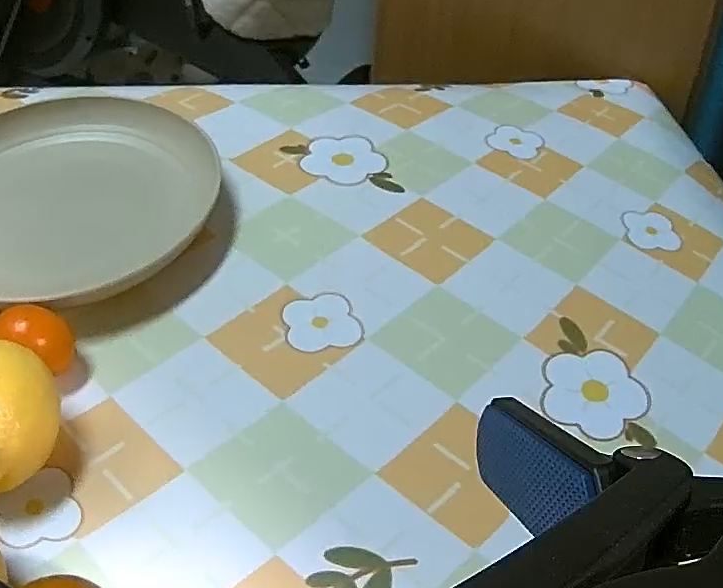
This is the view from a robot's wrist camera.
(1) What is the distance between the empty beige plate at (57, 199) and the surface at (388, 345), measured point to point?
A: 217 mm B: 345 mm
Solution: A: 217 mm
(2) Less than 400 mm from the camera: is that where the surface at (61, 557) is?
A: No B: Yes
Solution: B: Yes
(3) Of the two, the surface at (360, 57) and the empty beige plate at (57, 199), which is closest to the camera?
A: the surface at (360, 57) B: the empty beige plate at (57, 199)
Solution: B: the empty beige plate at (57, 199)
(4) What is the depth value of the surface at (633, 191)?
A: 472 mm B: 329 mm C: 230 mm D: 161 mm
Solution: A: 472 mm
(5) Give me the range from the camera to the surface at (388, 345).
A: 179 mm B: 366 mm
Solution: B: 366 mm
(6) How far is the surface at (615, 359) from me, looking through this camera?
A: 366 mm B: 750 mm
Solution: A: 366 mm
